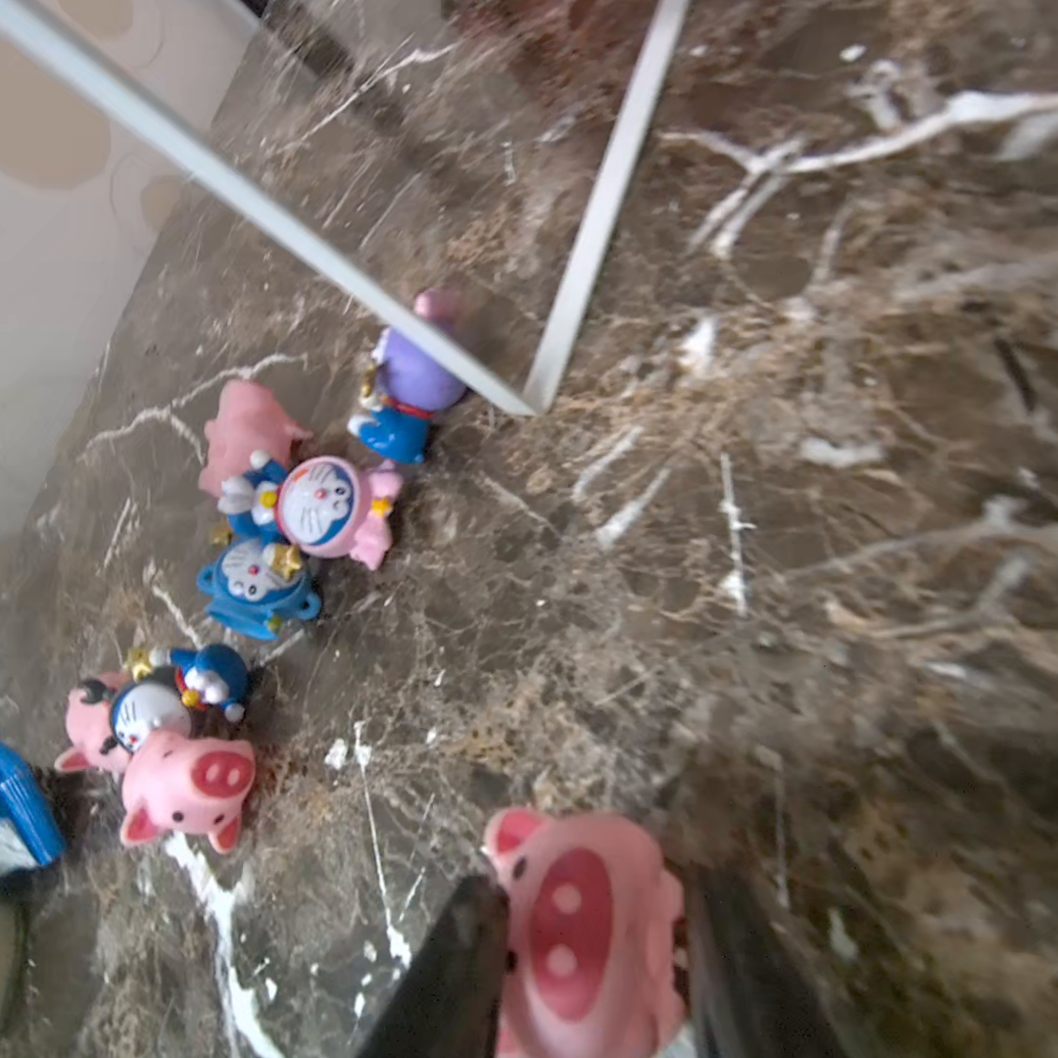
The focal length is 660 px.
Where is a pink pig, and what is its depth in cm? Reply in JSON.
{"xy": [188, 778], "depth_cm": 19.0}
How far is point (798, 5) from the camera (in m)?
0.178
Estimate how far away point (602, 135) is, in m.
0.214
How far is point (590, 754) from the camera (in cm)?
14.2
